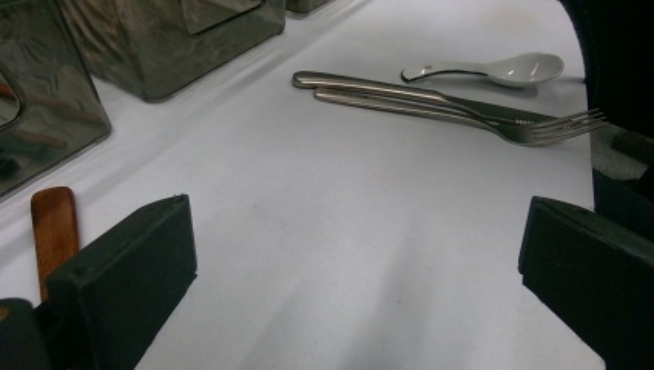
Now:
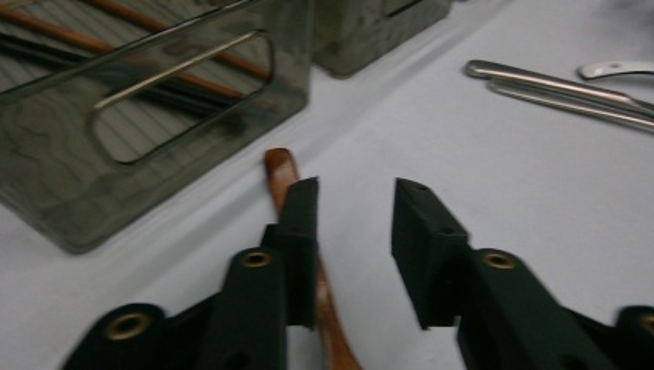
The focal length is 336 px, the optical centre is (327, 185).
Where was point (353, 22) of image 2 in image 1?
[147, 42]
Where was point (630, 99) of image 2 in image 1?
[440, 95]
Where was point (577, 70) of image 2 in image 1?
[401, 73]
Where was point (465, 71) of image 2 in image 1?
[292, 83]
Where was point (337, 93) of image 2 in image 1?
[148, 118]
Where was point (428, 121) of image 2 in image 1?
[246, 136]
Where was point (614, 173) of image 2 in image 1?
[426, 164]
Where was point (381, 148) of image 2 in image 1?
[190, 171]
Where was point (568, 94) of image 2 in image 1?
[389, 96]
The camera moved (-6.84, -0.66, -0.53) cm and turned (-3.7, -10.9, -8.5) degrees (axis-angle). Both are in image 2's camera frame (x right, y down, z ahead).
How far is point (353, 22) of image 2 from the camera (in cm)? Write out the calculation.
In image 1: (147, 42)
Lens distortion: small
Without the rotation = (147, 42) rotated by (3.7, 10.9, 8.5) degrees = (241, 8)
Disparity in x = 241 - 353 = -112 px
Pixels from centre = 241 - 327 = -86 px
Depth = (focal length · move right - pixels from centre · move ahead) / disparity = (336 · (-6.84) - (-86) · (-0.53)) / (-112) = (-2298.24 - 45.58) / (-112) = -2343.82 / (-112) = 20.9 cm
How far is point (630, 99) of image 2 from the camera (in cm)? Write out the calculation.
In image 1: (440, 95)
Lens distortion: small
Without the rotation = (440, 95) rotated by (3.7, 10.9, 8.5) degrees = (536, 87)
Disparity in x = 536 - 630 = -94 px
Pixels from centre = 536 - 327 = 209 px
Depth = (focal length · move right - pixels from centre · move ahead) / disparity = (336 · (-6.84) - 209 · (-0.53)) / (-94) = (-2298.24 - (-110.77)) / (-94) = -2187.47 / (-94) = 23.3 cm
